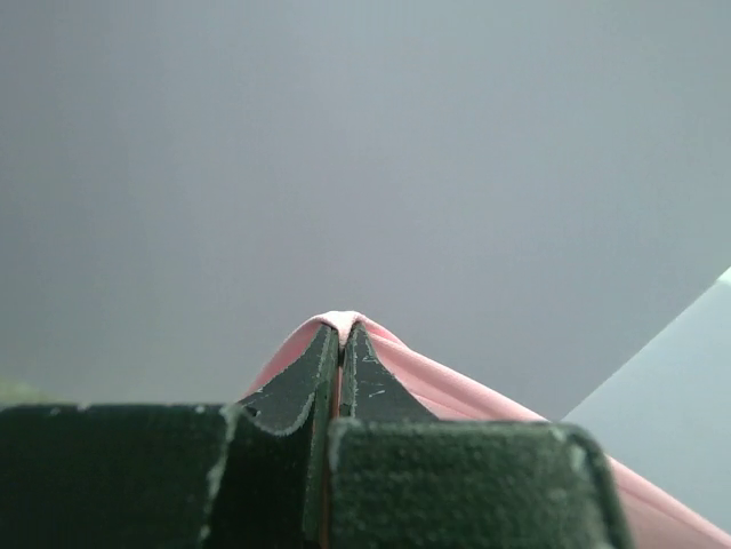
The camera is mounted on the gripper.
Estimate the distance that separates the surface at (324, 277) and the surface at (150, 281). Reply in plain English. Estimated: 25.9 cm.
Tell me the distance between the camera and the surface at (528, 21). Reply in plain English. Its depth is about 58.0 cm.
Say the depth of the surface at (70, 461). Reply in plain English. I'd say 3.2 cm.
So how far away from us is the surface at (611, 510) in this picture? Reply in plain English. That's 3.0 cm.
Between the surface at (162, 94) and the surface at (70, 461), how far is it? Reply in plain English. Roughly 61.0 cm.
